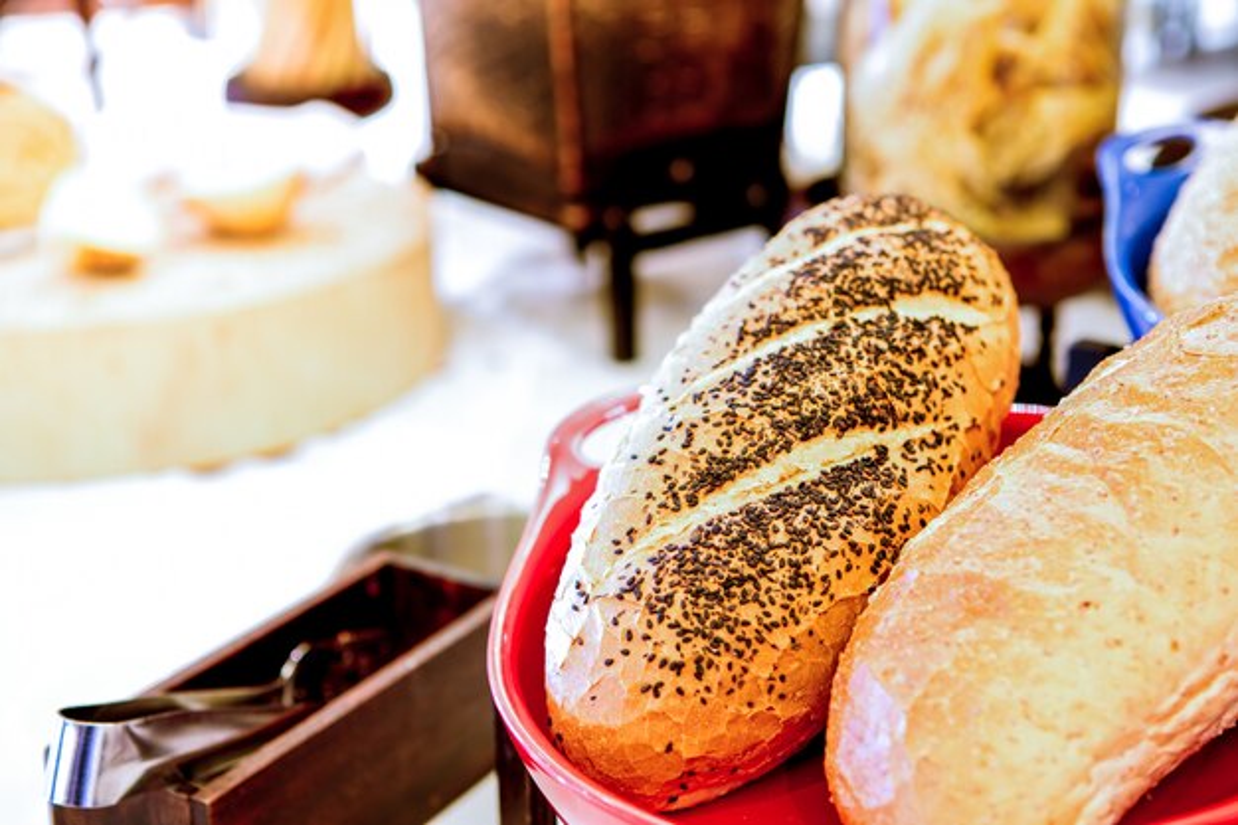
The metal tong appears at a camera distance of 83 cm.
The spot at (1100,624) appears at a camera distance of 64 cm.
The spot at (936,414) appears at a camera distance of 76 cm.
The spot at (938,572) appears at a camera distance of 67 cm.
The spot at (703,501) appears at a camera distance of 73 cm.
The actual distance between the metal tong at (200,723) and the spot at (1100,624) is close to 39 cm.
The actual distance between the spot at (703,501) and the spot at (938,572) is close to 10 cm.
